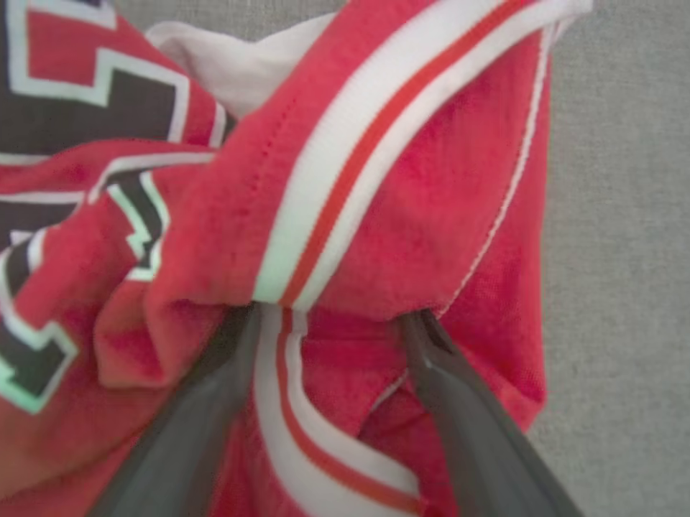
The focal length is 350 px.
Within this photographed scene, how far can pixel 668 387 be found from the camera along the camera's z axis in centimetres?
11.8

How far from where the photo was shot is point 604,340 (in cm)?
11.7

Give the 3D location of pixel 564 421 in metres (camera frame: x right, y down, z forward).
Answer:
(0.069, 0.051, 0.112)

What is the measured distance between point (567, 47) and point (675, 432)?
0.467 feet

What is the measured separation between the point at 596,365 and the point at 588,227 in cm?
4.6

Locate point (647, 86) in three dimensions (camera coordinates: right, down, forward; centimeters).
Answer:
(11.8, -6.7, 13.4)

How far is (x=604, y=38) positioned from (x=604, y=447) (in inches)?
5.93

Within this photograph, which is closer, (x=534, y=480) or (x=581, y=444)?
(x=534, y=480)

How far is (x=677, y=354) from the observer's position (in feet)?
0.393

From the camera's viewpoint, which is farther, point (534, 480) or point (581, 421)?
point (581, 421)

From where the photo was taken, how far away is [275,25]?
11.7 centimetres

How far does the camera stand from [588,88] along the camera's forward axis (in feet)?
0.425

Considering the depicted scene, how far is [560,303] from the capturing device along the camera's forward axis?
0.381ft

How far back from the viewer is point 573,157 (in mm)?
124

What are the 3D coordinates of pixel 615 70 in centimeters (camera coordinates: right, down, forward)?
(10.4, -7.3, 13.3)

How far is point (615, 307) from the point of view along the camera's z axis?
0.119 m

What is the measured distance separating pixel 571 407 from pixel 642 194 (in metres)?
0.079

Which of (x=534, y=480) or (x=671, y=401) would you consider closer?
(x=534, y=480)

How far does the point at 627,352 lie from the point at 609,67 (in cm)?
10.6

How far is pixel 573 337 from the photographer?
115mm

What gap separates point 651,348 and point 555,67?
0.345 ft
